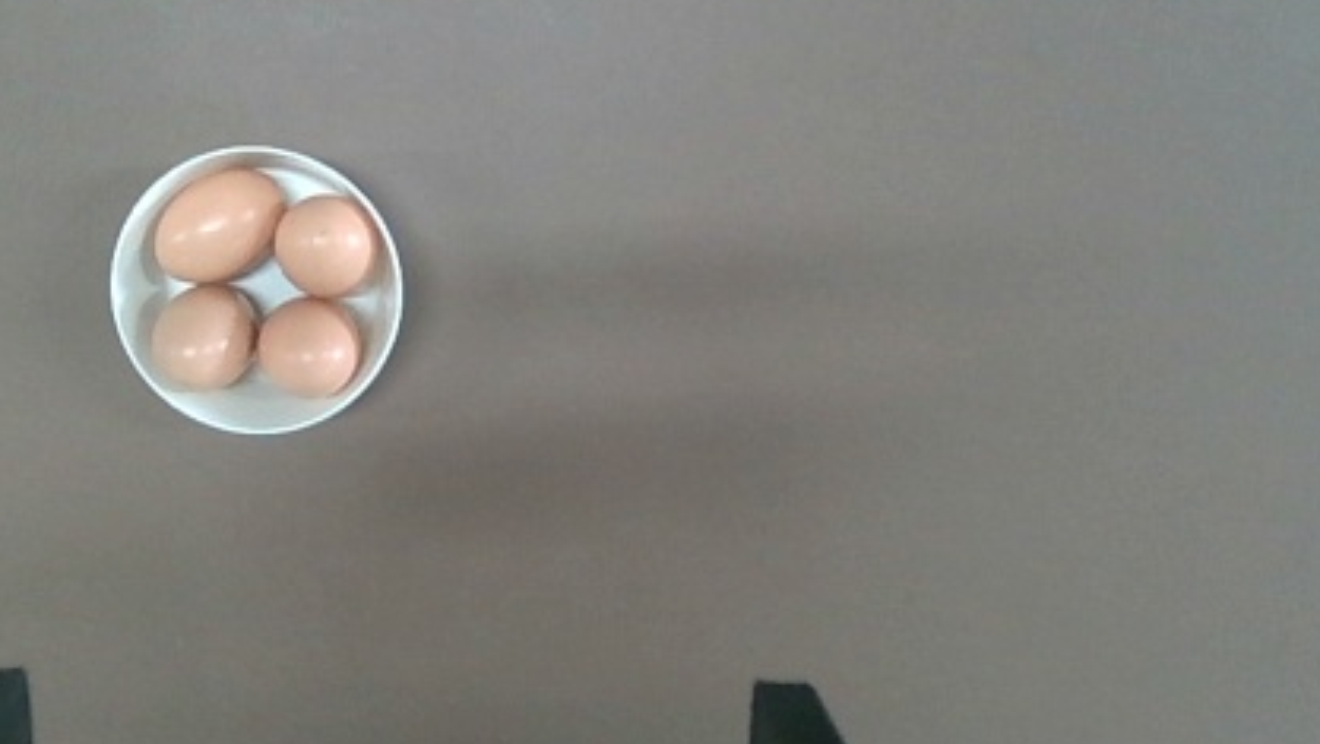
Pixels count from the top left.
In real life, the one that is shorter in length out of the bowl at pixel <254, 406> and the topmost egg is the topmost egg.
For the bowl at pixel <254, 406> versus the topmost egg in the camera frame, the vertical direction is down.
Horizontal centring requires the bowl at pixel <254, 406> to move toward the right.
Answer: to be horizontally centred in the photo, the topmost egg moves right.
